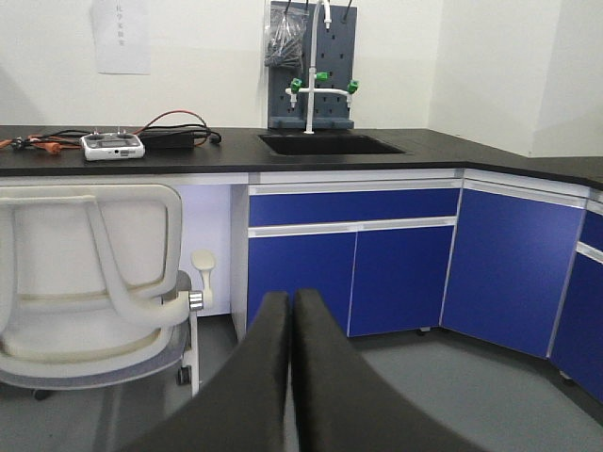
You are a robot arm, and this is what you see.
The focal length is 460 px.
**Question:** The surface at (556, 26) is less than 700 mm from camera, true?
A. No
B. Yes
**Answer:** A

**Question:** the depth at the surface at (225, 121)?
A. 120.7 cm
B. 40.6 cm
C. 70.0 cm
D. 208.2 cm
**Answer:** D

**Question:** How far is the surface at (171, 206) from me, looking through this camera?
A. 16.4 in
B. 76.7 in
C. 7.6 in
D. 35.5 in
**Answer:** D

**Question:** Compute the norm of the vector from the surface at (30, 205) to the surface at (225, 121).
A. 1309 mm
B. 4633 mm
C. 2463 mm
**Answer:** A

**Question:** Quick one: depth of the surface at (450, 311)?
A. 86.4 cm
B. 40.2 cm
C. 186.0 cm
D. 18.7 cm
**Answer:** C

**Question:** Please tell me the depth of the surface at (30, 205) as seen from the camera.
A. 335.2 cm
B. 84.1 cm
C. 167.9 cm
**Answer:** B

